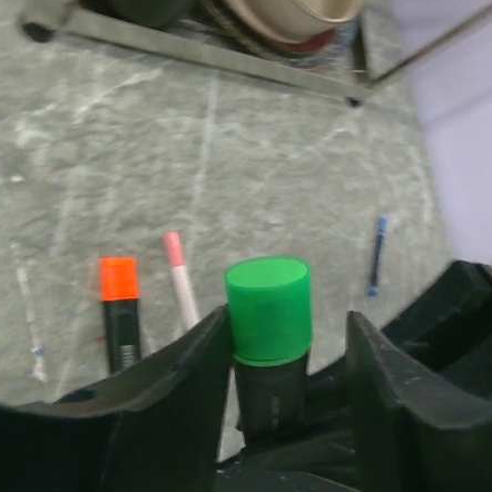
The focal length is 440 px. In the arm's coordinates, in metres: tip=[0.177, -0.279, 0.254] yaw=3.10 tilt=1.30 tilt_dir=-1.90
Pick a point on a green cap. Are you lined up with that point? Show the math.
Green cap: pixel (268, 299)
Spot straight below the gripper: (291, 319)
Gap right in the image ≈ -0.018 m
Gap up in the image ≈ 0.001 m
Image right, in the arm's axes = (cos(yaw), sin(yaw)) = (cos(3.10), sin(3.10)) = (-0.999, 0.042)
Image up, in the arm's axes = (-sin(yaw), cos(yaw)) = (-0.042, -0.999)
Move = gap right * image right + gap up * image up = -0.018 * (-0.999, 0.042) + 0.001 * (-0.042, -0.999) = (0.018, -0.002) m
New position = tip + move = (0.177, -0.279) + (0.018, -0.002) = (0.195, -0.281) m
Distance to move = sqrt(0.018^2 + (-0.002)^2) = 0.018 m
Lined up (within 0.02 m)? 0.018 < 0.02, so yes
